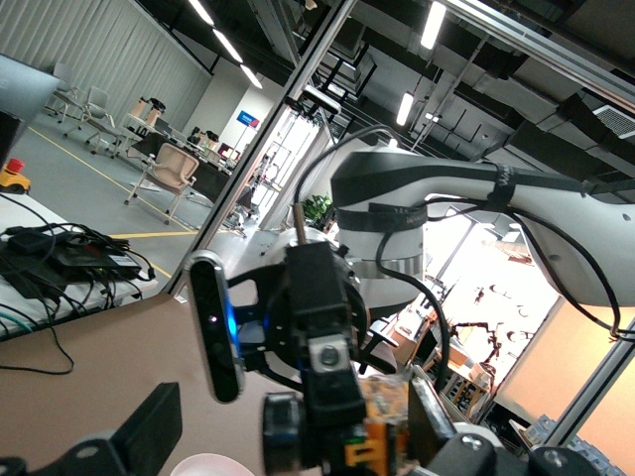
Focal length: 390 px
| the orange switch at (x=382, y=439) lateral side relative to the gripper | Right |
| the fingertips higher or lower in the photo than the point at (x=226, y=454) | Higher |
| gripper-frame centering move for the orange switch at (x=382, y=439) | 40 millimeters to the right and 33 millimeters down |
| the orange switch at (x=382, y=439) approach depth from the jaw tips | 15 millimeters |
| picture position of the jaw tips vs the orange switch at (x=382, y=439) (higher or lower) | Higher |
